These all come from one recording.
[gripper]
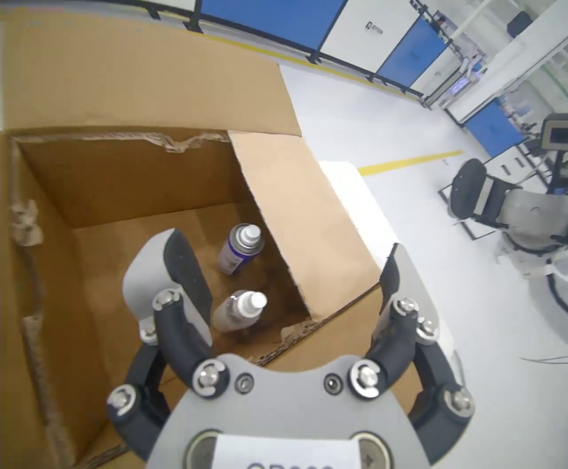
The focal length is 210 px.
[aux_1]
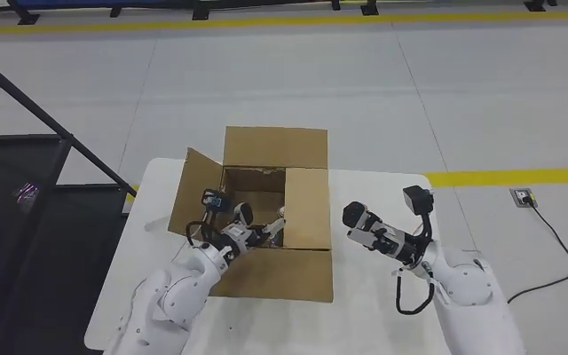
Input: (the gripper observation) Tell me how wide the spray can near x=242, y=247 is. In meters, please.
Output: Around 0.04 meters, I'd say.
